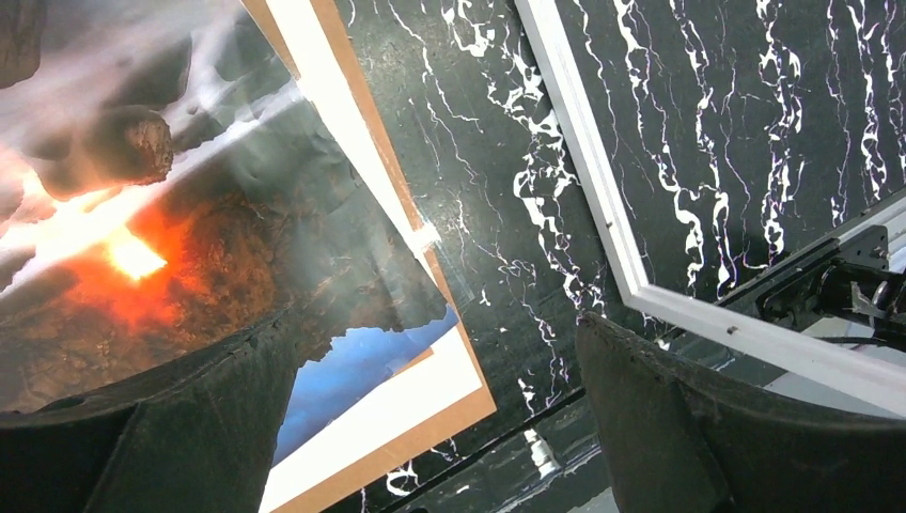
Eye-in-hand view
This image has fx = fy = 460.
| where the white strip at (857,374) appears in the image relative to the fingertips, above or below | Below |
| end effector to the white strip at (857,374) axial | 3.8 cm |
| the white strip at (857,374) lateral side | Right |
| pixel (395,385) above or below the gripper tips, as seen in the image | Below |
